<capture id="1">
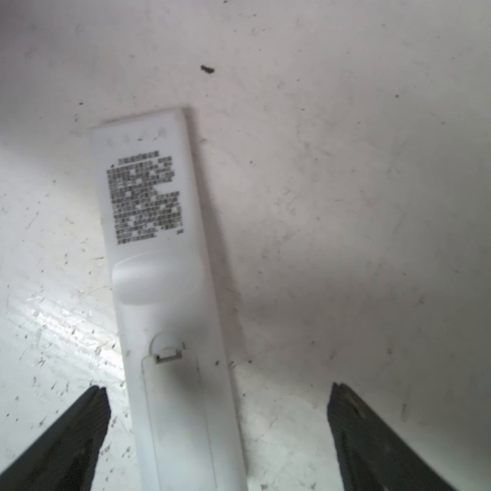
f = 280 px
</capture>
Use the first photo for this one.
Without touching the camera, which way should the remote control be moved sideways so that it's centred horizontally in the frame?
right
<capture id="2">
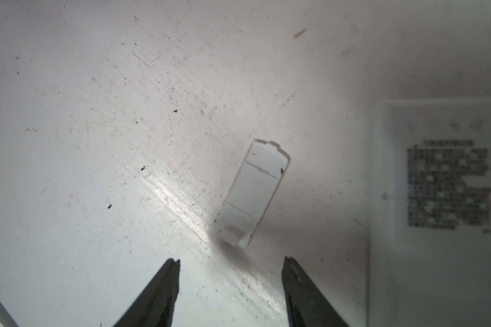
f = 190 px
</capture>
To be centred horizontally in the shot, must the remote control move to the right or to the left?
left
